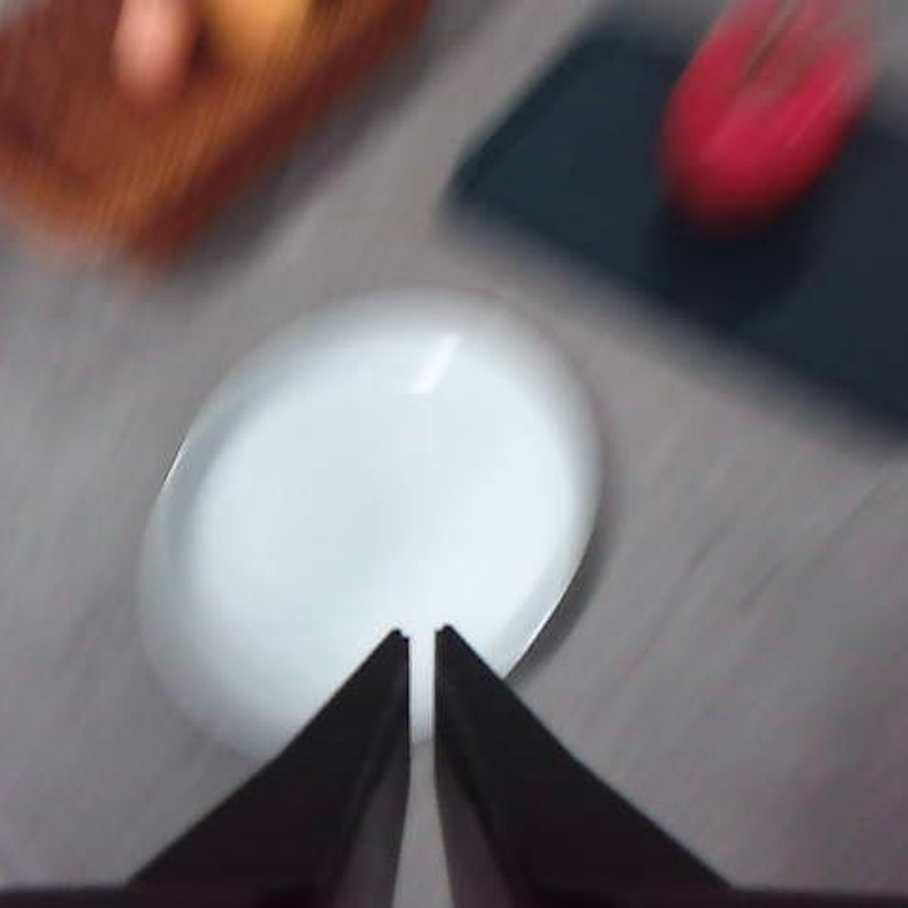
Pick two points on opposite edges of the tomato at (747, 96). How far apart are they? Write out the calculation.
Physical size ≈ 7.5 cm
Edge pixels: (688, 65), (840, 146)
Size in the image = √((840 - 688)² + (146 - 65)²) = 172 px
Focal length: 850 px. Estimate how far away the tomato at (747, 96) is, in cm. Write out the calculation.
Distance from the camera = focal length · physical size / size in the image = 850 · 7.5 / 172 = 37.1 cm
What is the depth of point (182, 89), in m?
0.521
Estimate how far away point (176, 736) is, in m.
0.342
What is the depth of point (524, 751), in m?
0.086
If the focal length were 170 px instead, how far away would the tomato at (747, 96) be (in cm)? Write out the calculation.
Distance from the camera = focal length · physical size / size in the image = 170 · 7.5 / 172 = 7.4 cm
